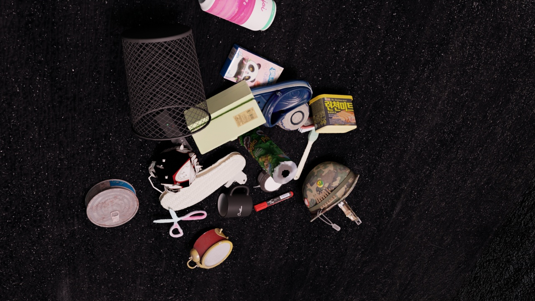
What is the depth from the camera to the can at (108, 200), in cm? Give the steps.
Edge pixels: (85, 203), (138, 203)
Actual span across the line of sight ≈ 14.5 cm
Apparent span = 138 - 85 = 53 px
Focal length ≈ 380 px
Distance = focal length · actual span / apparent span = 380 · 14.5 / 53 = 104.0 cm
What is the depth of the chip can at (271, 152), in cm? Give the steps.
Edge pixels: (247, 132), (291, 179)
Actual span across the line of sight ≈ 18.1 cm
Apparent span = √((291 - 247)² + (179 - 132)²) = 64 px
Distance = focal length · actual span / apparent span = 380 · 18.1 / 64 = 107.5 cm
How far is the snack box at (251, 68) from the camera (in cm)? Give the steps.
Edge pixels: (226, 58), (274, 83)
Actual span across the line of sight ≈ 14.3 cm
Apparent span = √((274 - 226)² + (83 - 58)²) = 54 px
Distance = focal length · actual span / apparent span = 380 · 14.3 / 54 = 100.6 cm
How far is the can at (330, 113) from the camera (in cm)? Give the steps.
Edge pixels: (311, 113), (354, 113)
Actual span across the line of sight ≈ 13.0 cm
Apparent span = 354 - 311 = 43 px
Distance = focal length · actual span / apparent span = 380 · 13.0 / 43 = 114.9 cm
